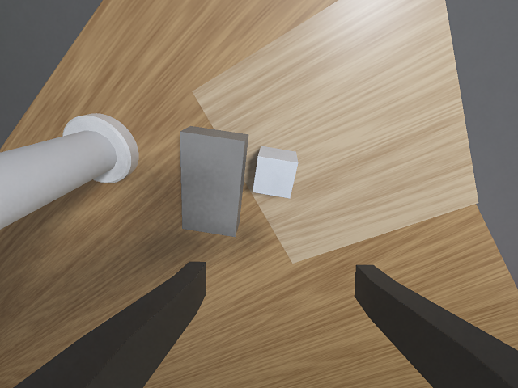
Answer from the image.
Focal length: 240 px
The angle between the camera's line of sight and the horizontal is 63°.
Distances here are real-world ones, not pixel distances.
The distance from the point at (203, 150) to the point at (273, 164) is 8.3 cm.
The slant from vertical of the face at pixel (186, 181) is 90°.
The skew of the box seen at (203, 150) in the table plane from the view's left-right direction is 83°.
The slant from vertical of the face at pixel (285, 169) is 90°.
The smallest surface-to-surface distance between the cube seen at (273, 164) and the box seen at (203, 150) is 1.6 cm.
